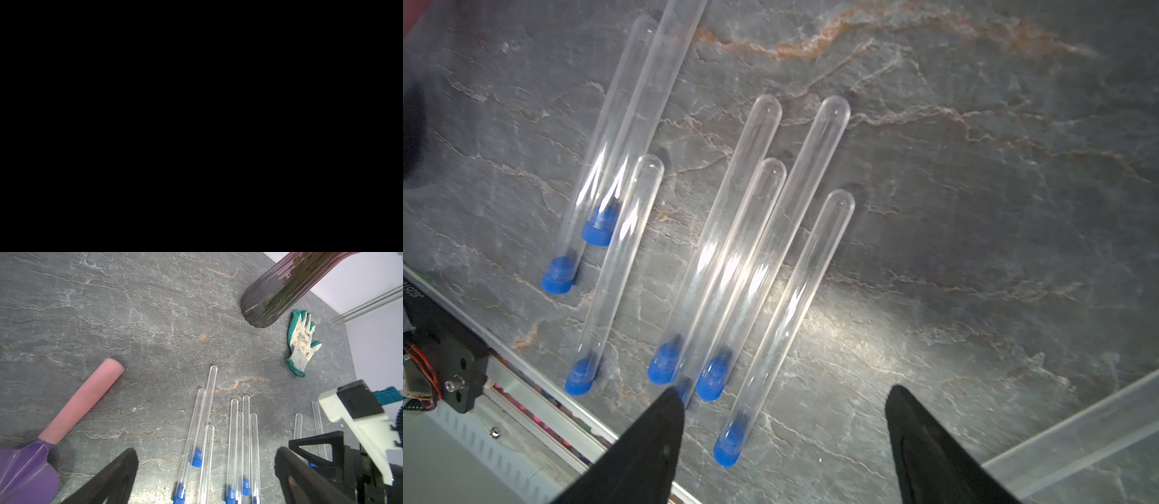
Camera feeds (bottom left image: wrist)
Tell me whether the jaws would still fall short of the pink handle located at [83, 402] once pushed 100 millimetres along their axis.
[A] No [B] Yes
[A]
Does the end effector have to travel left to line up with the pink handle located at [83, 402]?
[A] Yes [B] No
[A]
